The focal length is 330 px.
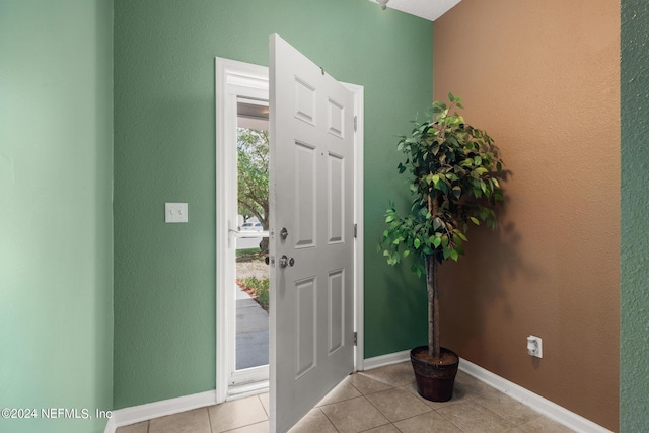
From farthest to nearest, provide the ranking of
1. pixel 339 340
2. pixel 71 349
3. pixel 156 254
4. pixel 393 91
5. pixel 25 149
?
1. pixel 393 91
2. pixel 339 340
3. pixel 156 254
4. pixel 71 349
5. pixel 25 149

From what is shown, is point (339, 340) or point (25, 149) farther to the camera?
point (339, 340)

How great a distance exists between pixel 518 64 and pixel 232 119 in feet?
6.28

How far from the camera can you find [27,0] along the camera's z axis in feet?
2.50

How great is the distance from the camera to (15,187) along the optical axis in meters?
0.71

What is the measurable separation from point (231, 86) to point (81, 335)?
1.66 metres

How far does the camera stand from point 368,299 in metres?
2.56

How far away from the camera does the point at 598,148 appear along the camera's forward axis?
1724mm

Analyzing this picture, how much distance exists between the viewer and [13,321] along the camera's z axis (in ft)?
2.21

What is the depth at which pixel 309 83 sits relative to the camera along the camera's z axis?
6.46ft

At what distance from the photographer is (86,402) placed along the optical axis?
1.29 m

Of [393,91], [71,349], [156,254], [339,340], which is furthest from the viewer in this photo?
[393,91]

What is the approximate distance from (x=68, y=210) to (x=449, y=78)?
106 inches

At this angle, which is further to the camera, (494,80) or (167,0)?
(494,80)

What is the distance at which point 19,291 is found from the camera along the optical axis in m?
0.71

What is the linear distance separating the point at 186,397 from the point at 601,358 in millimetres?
2301

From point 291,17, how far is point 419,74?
116 cm

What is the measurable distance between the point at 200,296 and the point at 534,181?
219 cm

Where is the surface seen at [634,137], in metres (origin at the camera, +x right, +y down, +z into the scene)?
(0.57, -0.15, 0.61)

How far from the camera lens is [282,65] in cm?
173

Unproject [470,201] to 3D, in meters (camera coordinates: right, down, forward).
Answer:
(1.04, -0.11, 2.36)

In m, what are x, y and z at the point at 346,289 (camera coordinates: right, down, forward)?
(0.16, 0.52, 2.37)

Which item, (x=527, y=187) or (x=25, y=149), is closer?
(x=25, y=149)
